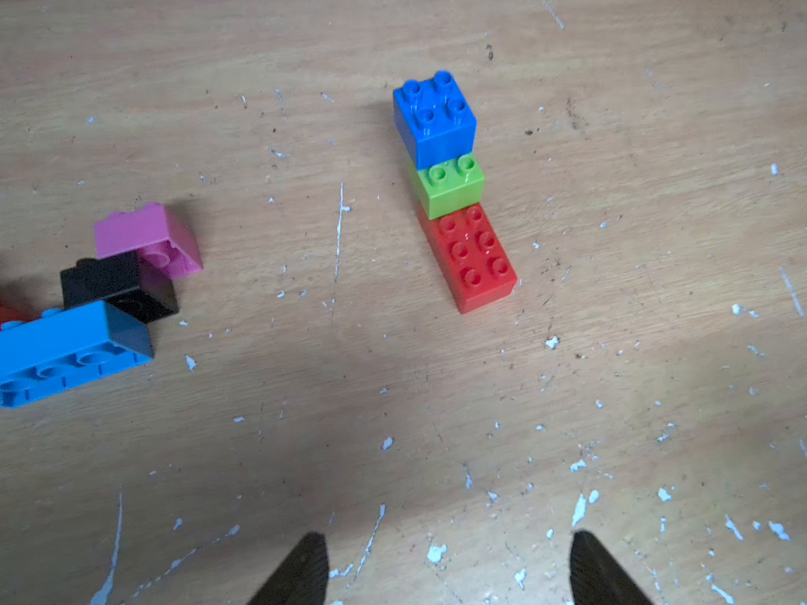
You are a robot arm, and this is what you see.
the lime green brick @ (x=447, y=185) up/down from approach axis (gripper frame) (m; positive means up) = +0.059
the blue brick @ (x=71, y=348) along-axis distance ahead of gripper (m) = 0.081
the pink brick @ (x=149, y=231) gripper-relative location (m; count right and up and forward as positive) = (-0.135, +0.044, +0.120)
forward TCP travel left to the lime green brick @ (x=447, y=185) (m) = 0.143
gripper line-up move for the blue brick @ (x=71, y=348) (m; positive means right and up) = (-0.155, +0.007)
